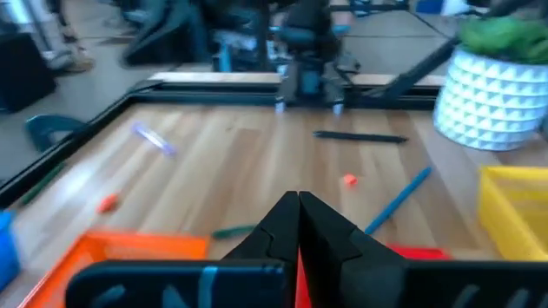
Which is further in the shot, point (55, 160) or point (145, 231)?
point (55, 160)

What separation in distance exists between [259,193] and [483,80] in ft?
1.07

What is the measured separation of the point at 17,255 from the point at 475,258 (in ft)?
1.44

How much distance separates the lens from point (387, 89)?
508mm

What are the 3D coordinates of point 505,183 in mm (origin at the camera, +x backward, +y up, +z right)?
(-287, -31, 241)

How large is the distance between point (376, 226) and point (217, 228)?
17.2cm

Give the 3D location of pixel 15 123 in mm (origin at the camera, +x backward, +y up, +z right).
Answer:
(-2360, 255, -2172)

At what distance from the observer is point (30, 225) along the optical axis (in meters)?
0.32

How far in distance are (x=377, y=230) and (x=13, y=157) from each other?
2536 mm

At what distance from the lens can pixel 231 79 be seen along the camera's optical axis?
63.6cm

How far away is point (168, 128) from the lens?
49.2cm

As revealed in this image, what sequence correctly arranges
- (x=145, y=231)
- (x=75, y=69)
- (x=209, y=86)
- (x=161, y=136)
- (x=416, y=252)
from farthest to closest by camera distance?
(x=75, y=69) → (x=209, y=86) → (x=161, y=136) → (x=145, y=231) → (x=416, y=252)

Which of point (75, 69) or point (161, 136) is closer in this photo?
point (161, 136)

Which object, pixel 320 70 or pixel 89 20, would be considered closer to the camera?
pixel 320 70

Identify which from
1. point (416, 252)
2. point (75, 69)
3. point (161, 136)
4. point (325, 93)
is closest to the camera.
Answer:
point (416, 252)

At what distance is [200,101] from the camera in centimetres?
57.0

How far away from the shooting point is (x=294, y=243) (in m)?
0.07

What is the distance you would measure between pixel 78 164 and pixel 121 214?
0.15 meters

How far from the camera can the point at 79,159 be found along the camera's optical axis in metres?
0.43

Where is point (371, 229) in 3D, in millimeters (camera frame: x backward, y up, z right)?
(-294, -80, 103)

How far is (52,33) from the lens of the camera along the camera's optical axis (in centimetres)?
350.9

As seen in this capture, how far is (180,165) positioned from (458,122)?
41.0 cm

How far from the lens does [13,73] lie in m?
2.50
